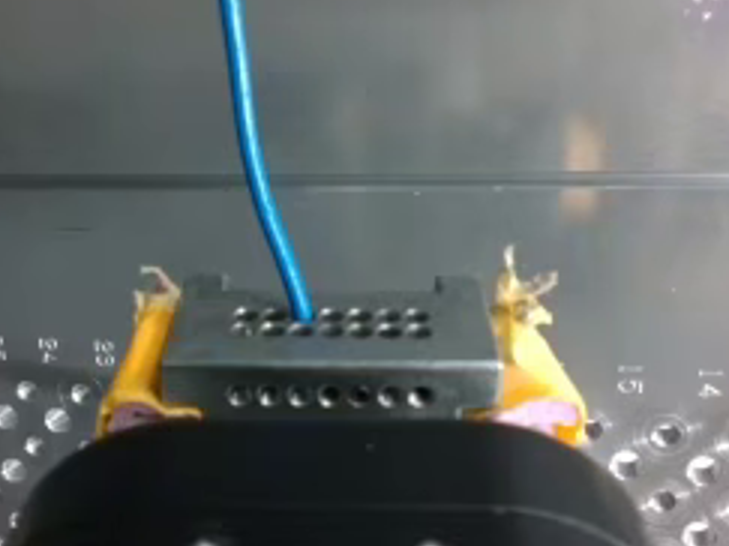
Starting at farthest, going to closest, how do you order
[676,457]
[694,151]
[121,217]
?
1. [121,217]
2. [676,457]
3. [694,151]

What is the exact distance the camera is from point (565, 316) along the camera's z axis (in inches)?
9.91

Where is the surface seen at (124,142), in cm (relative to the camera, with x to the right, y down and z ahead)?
(-7.2, -3.9, 26.8)

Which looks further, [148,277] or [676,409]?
[148,277]

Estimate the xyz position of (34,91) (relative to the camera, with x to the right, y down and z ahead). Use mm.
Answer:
(-100, -55, 270)

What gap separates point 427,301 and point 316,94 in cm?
14.0

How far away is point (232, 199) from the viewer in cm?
26.6

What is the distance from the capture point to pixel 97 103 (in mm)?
266

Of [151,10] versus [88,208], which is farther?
[88,208]

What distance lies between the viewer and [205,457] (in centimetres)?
8.2

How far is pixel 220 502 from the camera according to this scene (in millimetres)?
77

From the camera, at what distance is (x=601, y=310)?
24.9 cm

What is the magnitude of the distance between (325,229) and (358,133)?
3.0cm

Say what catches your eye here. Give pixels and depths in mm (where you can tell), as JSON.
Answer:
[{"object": "connector", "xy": [325, 355], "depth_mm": 112}, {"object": "blue cable", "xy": [241, 97]}]

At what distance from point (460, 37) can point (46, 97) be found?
0.13 meters

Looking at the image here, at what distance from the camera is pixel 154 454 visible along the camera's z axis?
0.269 feet

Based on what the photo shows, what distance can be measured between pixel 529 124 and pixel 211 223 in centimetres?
9.8

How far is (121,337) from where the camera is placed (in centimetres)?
28.7
